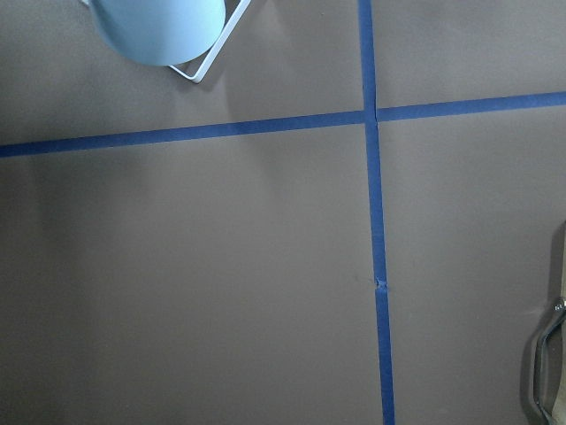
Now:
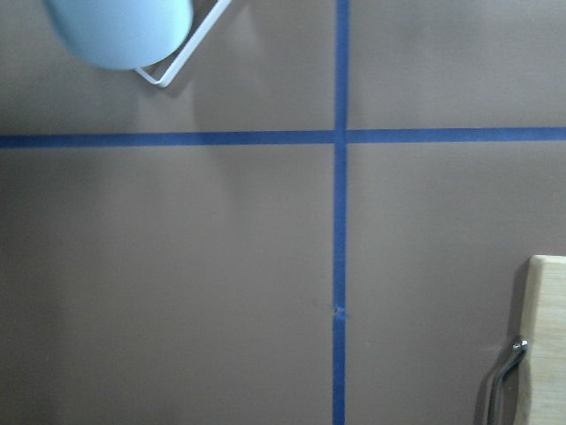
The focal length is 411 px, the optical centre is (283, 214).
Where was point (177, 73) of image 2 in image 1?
[209, 68]
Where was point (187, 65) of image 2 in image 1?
[219, 59]
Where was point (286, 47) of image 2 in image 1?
[313, 33]
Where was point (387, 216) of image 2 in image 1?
[422, 189]
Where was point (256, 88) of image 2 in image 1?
[286, 76]
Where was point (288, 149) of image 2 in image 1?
[321, 131]
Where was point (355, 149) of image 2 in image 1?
[387, 126]
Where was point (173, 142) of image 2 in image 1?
[210, 134]
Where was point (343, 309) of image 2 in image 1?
[385, 282]
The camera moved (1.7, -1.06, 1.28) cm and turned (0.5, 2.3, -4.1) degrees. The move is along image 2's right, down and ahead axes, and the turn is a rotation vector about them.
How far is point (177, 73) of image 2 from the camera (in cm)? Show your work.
Match in image 1: (209, 68)
Lens distortion: small
With the camera's turn undone = (209, 68) rotated by (-0.5, -2.3, 4.1) degrees = (203, 65)
Shift in x = 203 - 177 = 26 px
Pixels from centre = 203 - 283 = -80 px
Depth = (focal length · move right - pixels from centre · move ahead) / shift = (411 · 1.7 - (-80) · 1.28) / 26 = (698.7 - (-102.4)) / 26 = 801.1 / 26 = 30.8 cm
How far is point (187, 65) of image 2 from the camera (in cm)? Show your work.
Match in image 1: (219, 59)
Lens distortion: small
With the camera's turn undone = (219, 59) rotated by (-0.5, -2.3, 4.1) degrees = (213, 57)
Shift in x = 213 - 187 = 26 px
Pixels from centre = 213 - 283 = -70 px
Depth = (focal length · move right - pixels from centre · move ahead) / shift = (411 · 1.7 - (-70) · 1.28) / 26 = (698.7 - (-89.6)) / 26 = 788.3 / 26 = 30.3 cm
